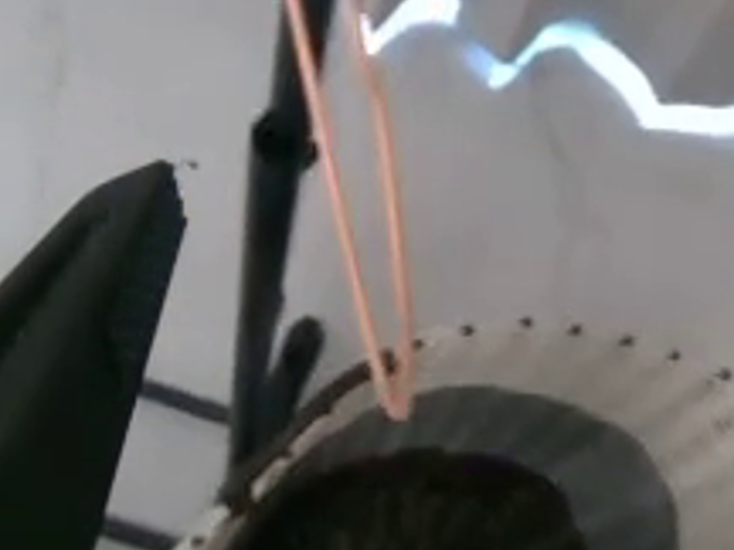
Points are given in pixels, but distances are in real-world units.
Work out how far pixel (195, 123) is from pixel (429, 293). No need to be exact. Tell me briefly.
My estimate is 0.3 m.

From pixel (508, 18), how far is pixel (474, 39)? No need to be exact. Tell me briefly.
Roughly 0.1 m.

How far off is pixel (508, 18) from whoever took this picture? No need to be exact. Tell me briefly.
Roughly 1.3 m.

